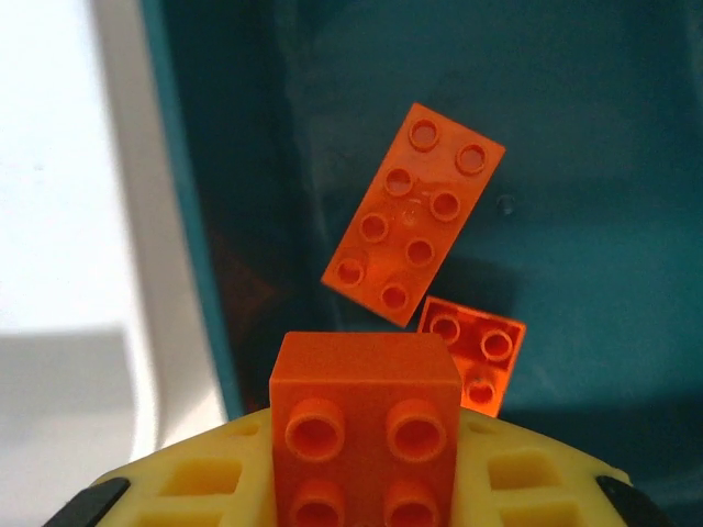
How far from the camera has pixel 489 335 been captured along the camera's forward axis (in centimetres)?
13.3

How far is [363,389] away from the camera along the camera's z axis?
0.066m

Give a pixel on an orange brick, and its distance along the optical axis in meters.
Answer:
[366,423], 0.067 meters

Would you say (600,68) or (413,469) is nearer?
(413,469)

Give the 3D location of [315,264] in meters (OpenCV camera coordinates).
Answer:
(-0.013, -0.002, 0.156)

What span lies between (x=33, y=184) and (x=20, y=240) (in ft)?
0.081

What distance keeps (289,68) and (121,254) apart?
98mm

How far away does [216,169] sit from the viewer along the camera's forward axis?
110mm

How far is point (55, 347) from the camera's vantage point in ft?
0.601

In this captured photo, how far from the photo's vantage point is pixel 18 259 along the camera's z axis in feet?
0.597

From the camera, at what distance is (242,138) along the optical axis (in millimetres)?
126

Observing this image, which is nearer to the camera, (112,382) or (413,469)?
(413,469)

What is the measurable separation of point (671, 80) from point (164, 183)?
0.587ft

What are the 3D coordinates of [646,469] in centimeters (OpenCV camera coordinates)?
(10.2, 7.0, 14.8)

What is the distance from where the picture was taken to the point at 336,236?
15.7 cm

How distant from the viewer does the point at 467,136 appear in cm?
13.0

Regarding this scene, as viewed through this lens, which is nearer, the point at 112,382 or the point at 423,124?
the point at 423,124

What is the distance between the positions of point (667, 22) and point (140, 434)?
9.64 inches
